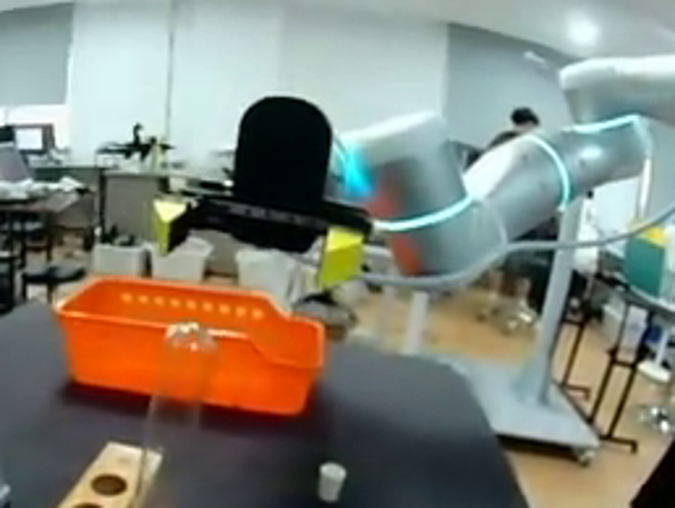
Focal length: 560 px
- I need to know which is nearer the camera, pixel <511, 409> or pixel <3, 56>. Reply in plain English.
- Pixel <511, 409> is closer.
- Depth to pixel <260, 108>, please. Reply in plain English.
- 0.39 m.
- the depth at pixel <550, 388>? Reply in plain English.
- It's about 2.66 m away.
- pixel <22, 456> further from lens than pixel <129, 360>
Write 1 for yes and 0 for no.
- 0
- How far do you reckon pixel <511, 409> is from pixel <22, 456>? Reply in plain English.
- My estimate is 2.27 m.
